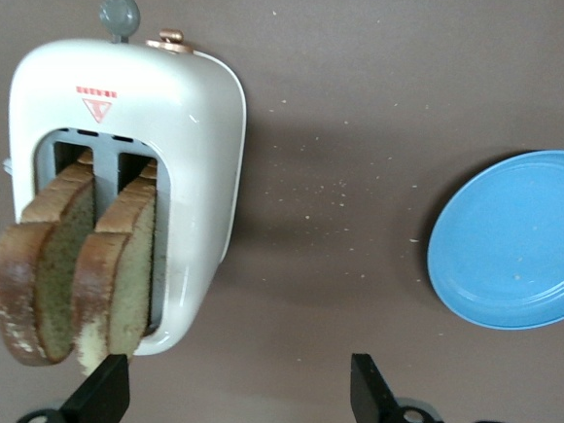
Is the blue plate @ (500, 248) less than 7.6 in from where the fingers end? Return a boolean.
false
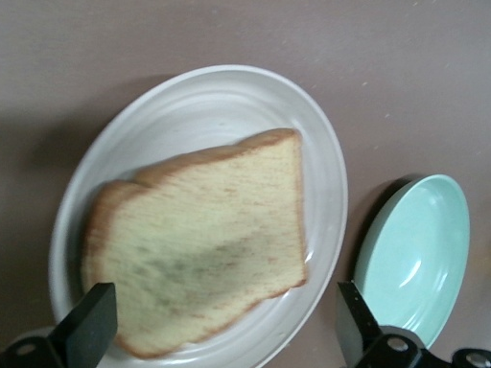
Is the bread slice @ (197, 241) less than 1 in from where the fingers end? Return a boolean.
false
